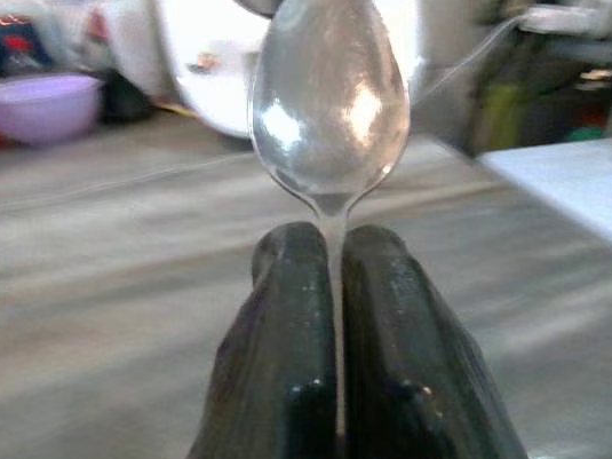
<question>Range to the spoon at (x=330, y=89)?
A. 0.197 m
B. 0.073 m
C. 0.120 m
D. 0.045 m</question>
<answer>C</answer>
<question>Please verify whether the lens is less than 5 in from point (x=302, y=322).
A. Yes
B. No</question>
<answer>A</answer>
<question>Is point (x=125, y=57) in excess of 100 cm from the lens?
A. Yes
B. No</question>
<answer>B</answer>
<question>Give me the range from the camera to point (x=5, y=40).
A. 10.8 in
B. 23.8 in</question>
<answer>B</answer>
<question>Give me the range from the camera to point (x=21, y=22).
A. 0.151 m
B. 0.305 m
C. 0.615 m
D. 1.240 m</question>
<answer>C</answer>
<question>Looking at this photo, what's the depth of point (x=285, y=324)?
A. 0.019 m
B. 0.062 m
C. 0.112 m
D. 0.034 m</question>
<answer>B</answer>
